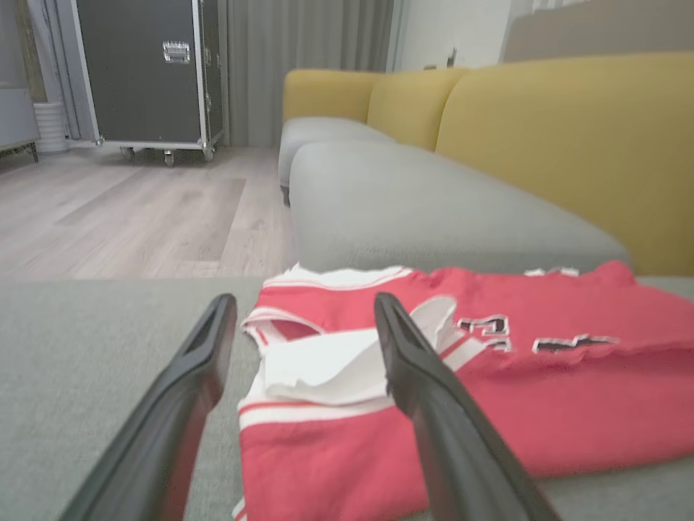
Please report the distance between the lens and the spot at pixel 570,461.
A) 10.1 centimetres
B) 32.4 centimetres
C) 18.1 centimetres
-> C)
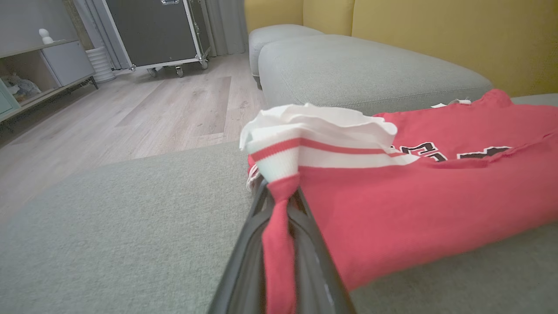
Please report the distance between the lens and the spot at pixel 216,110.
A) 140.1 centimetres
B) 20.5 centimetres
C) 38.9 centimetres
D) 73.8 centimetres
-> A)
